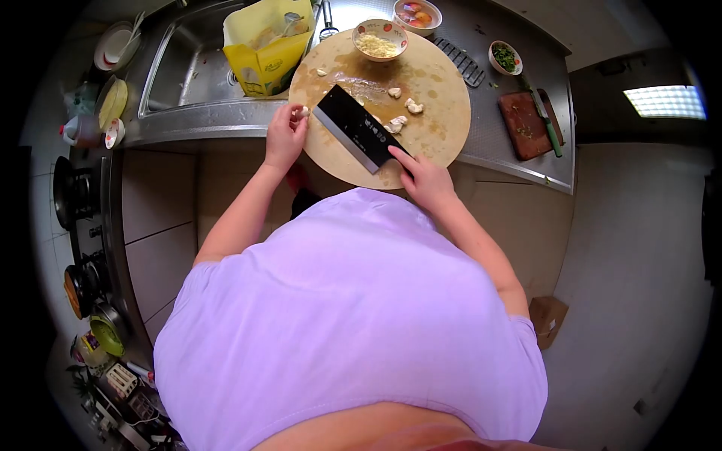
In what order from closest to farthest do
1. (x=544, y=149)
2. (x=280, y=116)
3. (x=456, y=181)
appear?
(x=280, y=116), (x=544, y=149), (x=456, y=181)

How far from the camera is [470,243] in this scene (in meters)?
0.366

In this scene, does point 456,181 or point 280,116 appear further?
point 456,181

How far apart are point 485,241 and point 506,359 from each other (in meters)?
0.237

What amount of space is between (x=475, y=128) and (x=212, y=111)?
69.0 cm

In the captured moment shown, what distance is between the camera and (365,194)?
1.372 ft

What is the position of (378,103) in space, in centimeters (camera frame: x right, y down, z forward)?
(2.6, -25.5, 43.2)

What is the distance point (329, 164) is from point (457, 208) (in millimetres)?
261

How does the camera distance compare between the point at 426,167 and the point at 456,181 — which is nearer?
the point at 426,167

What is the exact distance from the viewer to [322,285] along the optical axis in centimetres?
18.6

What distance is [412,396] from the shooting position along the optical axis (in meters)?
0.129

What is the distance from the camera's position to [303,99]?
419 millimetres

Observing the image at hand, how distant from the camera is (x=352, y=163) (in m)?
0.450

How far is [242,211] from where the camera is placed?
32.5 centimetres

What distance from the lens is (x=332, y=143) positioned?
1.444ft

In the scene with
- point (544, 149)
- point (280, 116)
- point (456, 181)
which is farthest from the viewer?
point (456, 181)

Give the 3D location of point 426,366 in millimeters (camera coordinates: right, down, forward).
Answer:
(47, 107, 150)

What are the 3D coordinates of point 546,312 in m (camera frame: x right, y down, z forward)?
(1.534, 0.727, 1.435)

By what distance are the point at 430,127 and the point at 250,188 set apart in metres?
0.373

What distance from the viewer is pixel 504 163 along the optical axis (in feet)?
1.741

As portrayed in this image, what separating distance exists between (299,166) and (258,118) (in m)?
0.765

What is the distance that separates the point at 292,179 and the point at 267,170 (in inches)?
33.86
